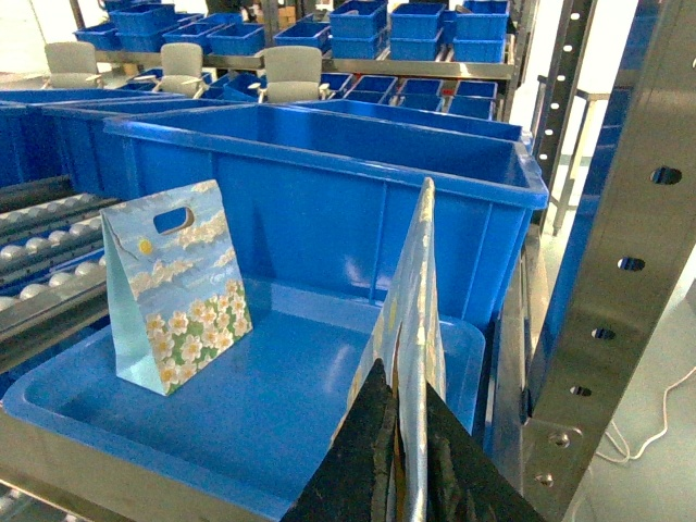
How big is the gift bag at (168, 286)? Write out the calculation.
Physical size: about 15.4 cm
Endpoints: (147, 197), (191, 376)
Apparent size = sqrt((191 - 147)^2 + (376 - 197)^2) = 184 px
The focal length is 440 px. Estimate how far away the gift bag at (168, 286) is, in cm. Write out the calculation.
Depth = focal length * physical size / apparent size = 440 * 15.4 / 184 = 36.8 cm
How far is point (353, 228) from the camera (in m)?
0.45
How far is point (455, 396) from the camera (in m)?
0.36
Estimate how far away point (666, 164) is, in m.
0.20
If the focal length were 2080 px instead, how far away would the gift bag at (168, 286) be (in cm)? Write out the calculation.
Depth = focal length * physical size / apparent size = 2080 * 15.4 / 184 = 174.1 cm
